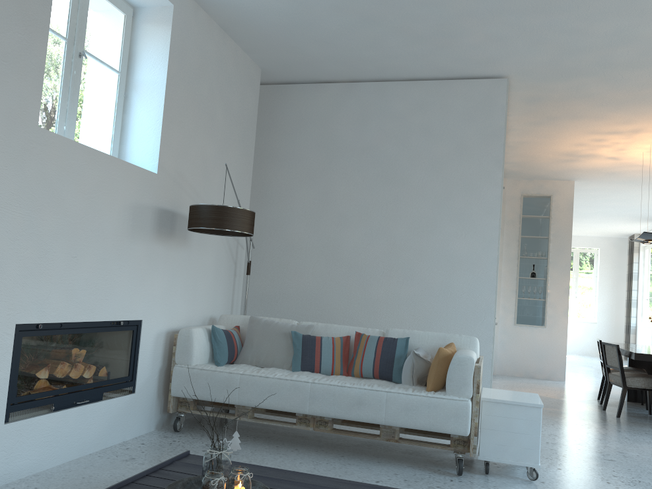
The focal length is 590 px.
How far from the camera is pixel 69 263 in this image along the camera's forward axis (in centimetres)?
332

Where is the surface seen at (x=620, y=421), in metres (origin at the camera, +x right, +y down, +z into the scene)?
(3.07, 1.84, 6.07)

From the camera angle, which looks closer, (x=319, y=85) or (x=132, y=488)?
(x=132, y=488)

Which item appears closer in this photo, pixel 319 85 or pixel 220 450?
pixel 220 450

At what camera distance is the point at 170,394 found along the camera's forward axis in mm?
4279

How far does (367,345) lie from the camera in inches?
172

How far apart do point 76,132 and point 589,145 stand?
20.3 ft

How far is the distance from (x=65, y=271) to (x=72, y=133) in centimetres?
99

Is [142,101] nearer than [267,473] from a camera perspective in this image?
No

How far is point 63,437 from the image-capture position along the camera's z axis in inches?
131

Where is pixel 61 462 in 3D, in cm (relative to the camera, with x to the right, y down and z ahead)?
(-151, 124, 333)

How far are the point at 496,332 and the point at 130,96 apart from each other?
23.5 ft

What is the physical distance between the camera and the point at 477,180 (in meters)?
5.43

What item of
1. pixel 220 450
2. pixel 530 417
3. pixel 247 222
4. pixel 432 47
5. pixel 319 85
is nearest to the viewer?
pixel 220 450

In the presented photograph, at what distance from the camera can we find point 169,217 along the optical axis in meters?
4.30

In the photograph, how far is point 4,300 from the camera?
290cm

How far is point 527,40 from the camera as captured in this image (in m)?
4.72

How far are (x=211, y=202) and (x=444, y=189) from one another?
217cm

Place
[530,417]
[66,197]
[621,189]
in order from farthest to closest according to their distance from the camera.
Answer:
[621,189], [530,417], [66,197]

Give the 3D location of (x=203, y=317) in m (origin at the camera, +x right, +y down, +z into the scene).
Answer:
(-1.02, 0.61, 4.87)

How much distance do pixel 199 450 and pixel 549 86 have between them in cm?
452

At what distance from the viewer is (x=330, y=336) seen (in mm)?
4611

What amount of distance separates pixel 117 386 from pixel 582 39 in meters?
4.31
